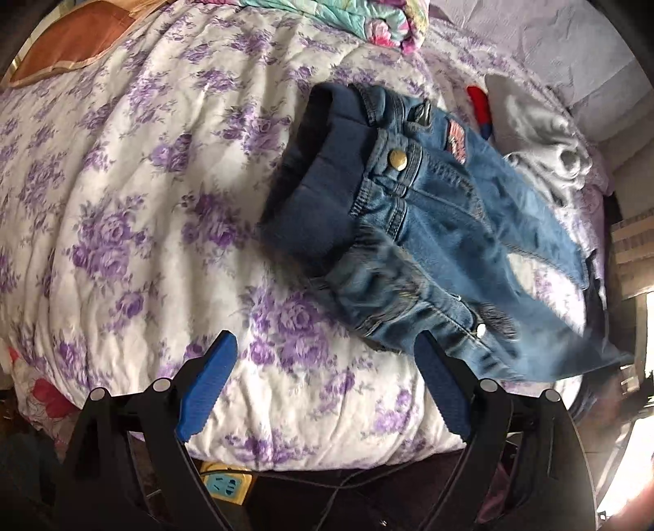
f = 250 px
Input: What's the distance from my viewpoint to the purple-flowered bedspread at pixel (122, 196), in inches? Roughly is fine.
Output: around 5 in
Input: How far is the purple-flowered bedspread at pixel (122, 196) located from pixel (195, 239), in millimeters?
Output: around 79 mm
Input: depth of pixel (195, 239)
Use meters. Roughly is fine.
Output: around 0.15 m
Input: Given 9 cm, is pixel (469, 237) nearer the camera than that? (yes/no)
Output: no
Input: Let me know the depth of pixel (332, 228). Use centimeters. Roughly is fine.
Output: around 16 cm
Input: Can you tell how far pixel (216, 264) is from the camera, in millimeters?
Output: around 152 mm
